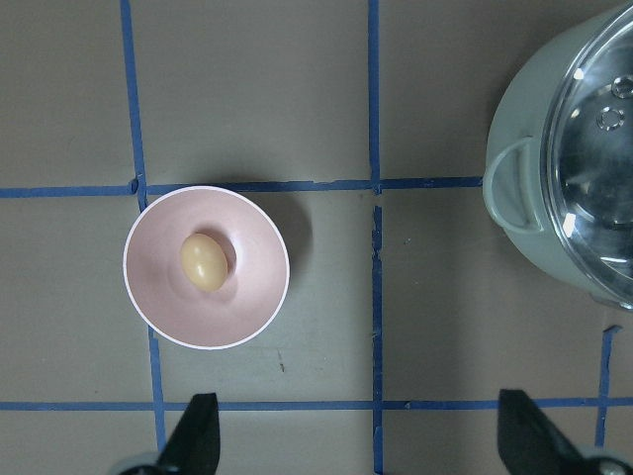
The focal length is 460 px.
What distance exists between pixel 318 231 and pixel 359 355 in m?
0.140

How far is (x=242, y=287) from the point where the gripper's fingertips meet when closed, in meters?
0.314

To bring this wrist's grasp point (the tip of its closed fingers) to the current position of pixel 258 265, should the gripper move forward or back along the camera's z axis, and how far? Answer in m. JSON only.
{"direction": "forward", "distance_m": 0.294}

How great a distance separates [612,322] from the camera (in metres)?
0.473

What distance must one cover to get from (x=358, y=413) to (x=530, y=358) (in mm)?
191

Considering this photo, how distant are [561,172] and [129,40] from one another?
0.405 metres

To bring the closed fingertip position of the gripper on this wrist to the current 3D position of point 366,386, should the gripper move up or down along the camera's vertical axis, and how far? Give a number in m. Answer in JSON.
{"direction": "down", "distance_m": 0.101}

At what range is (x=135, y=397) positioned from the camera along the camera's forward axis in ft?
1.655

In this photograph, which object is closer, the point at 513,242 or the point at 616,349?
the point at 513,242

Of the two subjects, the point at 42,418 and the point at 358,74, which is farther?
the point at 42,418

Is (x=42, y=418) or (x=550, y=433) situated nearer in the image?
(x=550, y=433)

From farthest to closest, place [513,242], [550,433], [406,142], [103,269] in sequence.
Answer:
[103,269], [406,142], [513,242], [550,433]

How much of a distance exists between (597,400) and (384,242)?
285 mm

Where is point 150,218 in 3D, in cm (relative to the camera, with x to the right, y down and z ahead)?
(-15.4, -1.9, 42.1)

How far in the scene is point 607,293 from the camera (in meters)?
0.340

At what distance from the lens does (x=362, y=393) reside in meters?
0.495

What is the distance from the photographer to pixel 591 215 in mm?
418

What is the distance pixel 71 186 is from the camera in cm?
47.1

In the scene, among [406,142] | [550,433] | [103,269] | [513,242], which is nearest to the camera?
[550,433]

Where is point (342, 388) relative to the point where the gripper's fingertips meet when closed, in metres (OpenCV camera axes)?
(0.013, 0.103, 0.334)

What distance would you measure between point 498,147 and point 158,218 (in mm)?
313

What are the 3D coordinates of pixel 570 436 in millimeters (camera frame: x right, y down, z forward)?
(271, 214, 494)

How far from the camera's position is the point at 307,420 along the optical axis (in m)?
0.501

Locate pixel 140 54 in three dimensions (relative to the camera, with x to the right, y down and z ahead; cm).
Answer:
(-17.5, -18.1, 44.9)

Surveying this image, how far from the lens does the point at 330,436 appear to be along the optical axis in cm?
50.3

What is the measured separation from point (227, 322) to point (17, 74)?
324 millimetres

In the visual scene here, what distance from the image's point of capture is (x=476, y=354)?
48.4 centimetres
